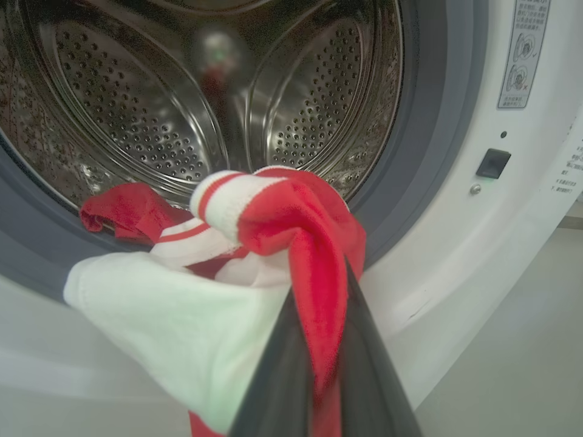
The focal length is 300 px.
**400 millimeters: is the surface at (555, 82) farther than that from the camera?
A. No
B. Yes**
A

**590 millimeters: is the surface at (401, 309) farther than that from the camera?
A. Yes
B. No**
B

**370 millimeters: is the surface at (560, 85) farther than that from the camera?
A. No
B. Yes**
A

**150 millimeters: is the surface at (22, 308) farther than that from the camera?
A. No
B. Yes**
B

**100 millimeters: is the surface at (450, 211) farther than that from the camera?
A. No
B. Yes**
B

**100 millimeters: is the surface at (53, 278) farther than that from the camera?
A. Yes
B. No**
A

